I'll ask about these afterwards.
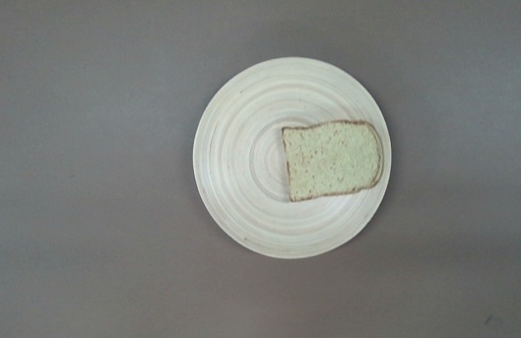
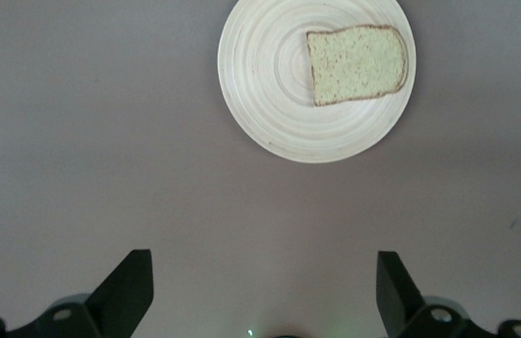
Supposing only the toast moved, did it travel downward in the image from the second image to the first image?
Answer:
yes
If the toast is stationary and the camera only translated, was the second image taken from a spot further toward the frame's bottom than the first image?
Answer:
yes
